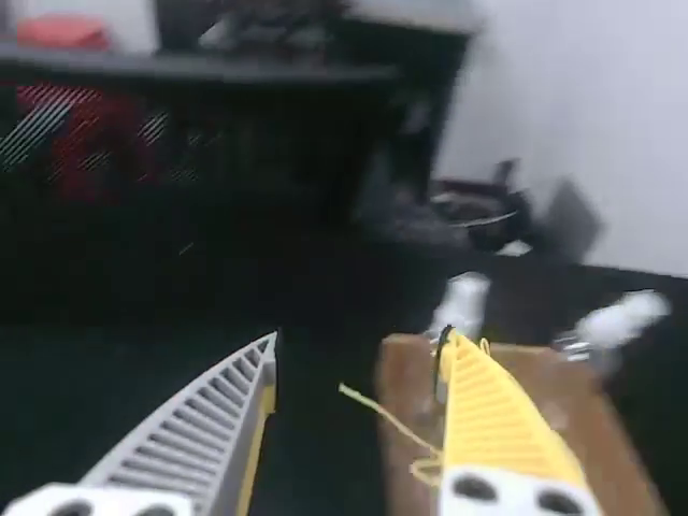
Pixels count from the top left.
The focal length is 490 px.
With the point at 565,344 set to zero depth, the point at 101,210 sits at 115 millimeters.
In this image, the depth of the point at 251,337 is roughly 408 millimeters.
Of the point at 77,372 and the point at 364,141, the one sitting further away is the point at 364,141.
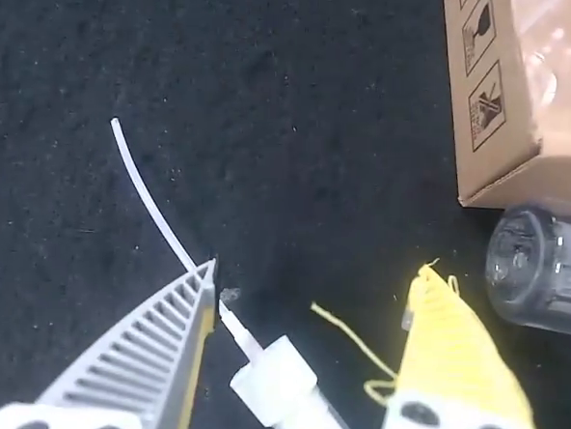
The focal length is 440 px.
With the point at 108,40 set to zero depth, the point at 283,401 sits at -64 millimeters.
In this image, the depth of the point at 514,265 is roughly 133 millimeters.
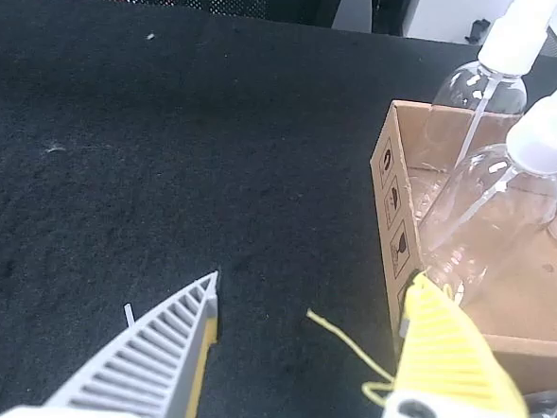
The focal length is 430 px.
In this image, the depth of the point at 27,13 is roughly 374 millimeters.
